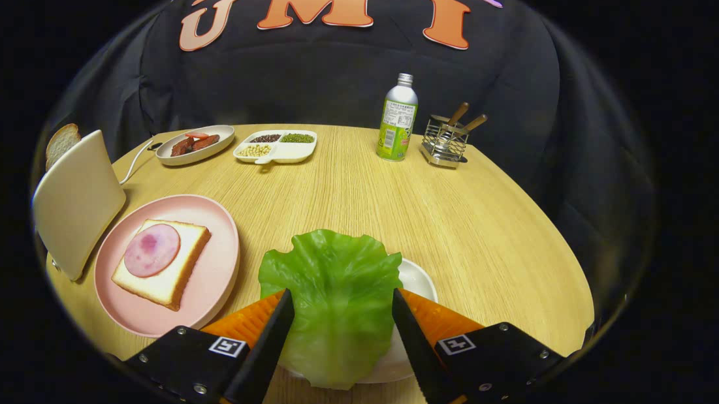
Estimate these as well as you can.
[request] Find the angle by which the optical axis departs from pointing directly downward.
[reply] 51 deg.
